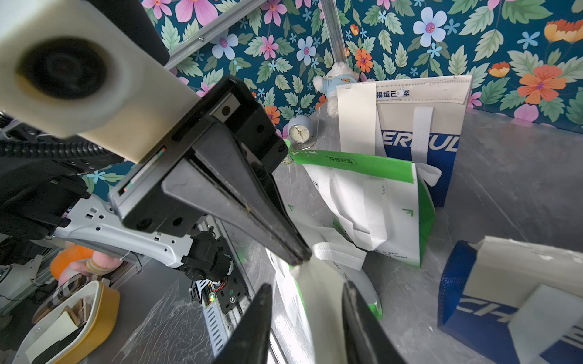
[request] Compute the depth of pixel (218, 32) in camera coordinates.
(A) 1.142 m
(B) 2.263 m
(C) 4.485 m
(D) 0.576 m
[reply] D
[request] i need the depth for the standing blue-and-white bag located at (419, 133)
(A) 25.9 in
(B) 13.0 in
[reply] B
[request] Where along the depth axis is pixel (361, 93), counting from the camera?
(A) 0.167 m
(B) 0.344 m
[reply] B
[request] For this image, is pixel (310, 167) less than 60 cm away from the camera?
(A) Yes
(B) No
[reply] A
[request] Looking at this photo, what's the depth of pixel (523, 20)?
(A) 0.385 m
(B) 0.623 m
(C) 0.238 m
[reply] A
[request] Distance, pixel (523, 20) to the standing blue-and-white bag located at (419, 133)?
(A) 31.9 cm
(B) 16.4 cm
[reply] A
